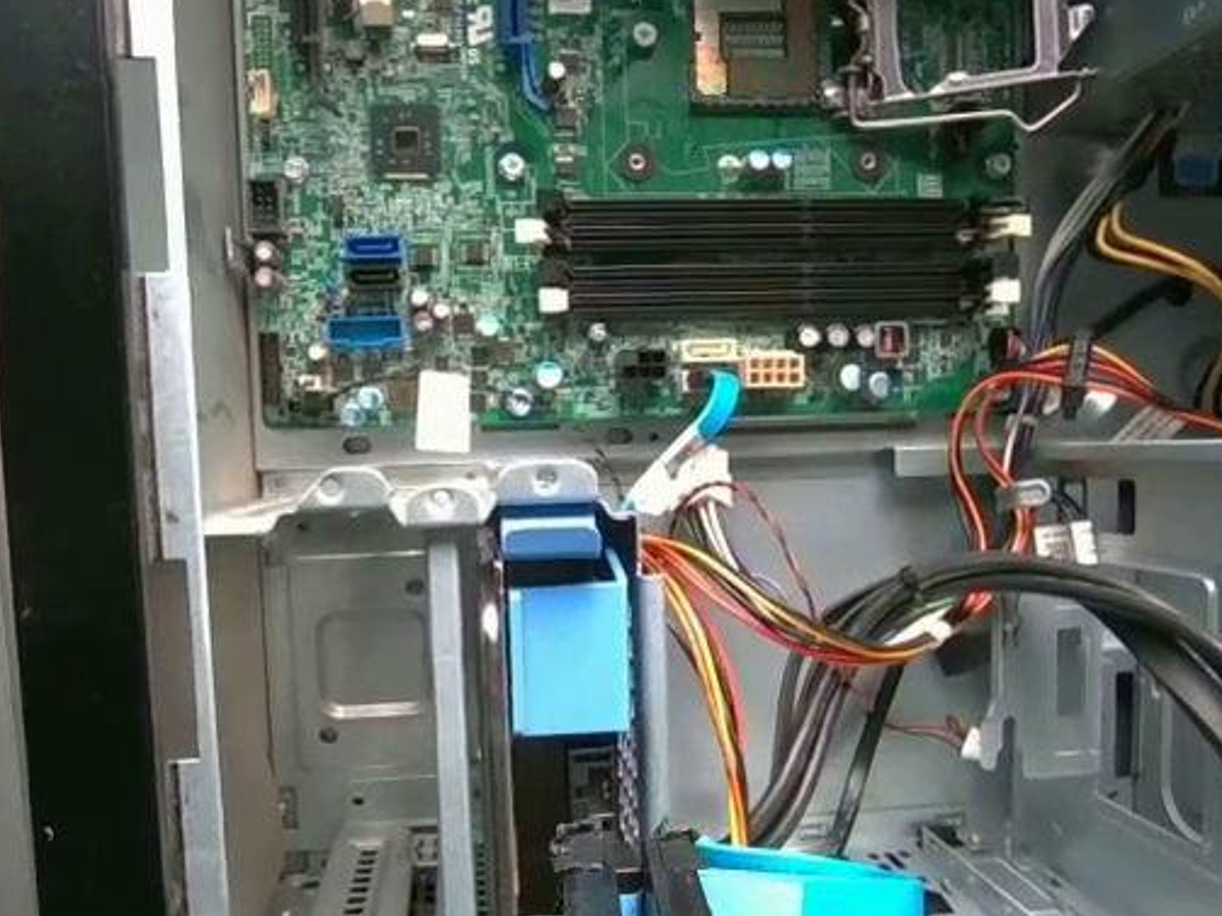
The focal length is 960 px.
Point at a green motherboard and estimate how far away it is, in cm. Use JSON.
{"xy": [557, 168], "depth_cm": 29.6}
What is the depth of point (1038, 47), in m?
0.287
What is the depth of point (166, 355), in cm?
14.7
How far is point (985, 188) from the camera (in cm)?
31.0
